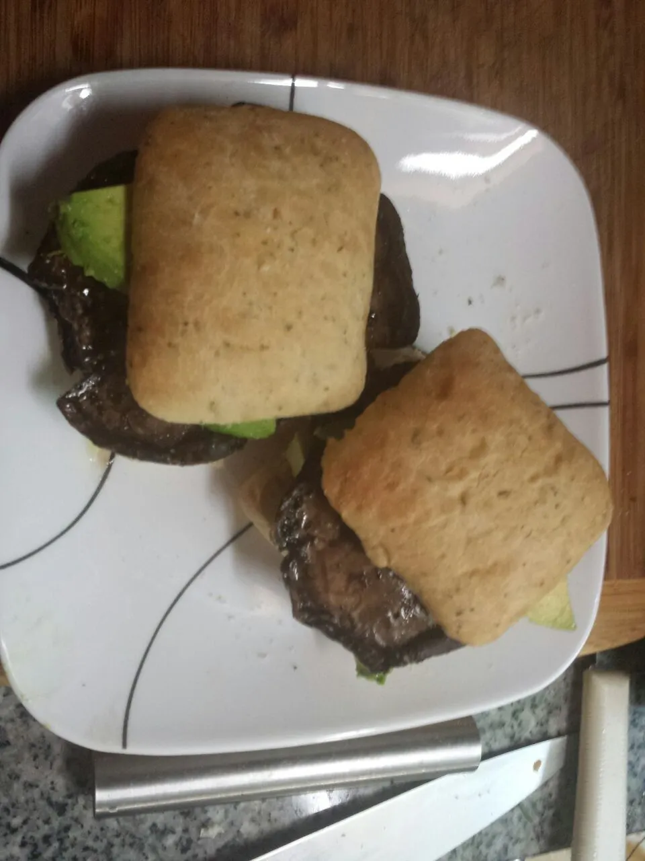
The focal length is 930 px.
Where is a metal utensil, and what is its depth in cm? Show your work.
Pixel: (279, 769)
Opposite edges: (97, 790), (479, 746)
Span in the image = √((479 - 97)² + (790 - 746)²) = 385 px
Physical span ≈ 15.5 cm
Distance from the camera = focal length × physical span / span in the image = 930 × 15.5 / 385 = 37.4 cm
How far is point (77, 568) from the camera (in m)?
0.335
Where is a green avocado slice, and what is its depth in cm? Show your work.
Pixel: (95, 233)
Opposite edges: (88, 191), (107, 286)
Span in the image = √((107 - 88)² + (286 - 191)²) = 97 px
Physical span ≈ 3.1 cm
Distance from the camera = focal length × physical span / span in the image = 930 × 3.1 / 97 = 29.7 cm
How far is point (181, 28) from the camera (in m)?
0.351
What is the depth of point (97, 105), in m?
0.323
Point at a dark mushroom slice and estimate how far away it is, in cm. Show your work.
Pixel: (349, 584)
Opposite edges: (283, 500), (412, 662)
Span in the image = √((412 - 283)² + (662 - 500)²) = 207 px
Physical span ≈ 7.4 cm
Distance from the camera = focal length × physical span / span in the image = 930 × 7.4 / 207 = 33.2 cm
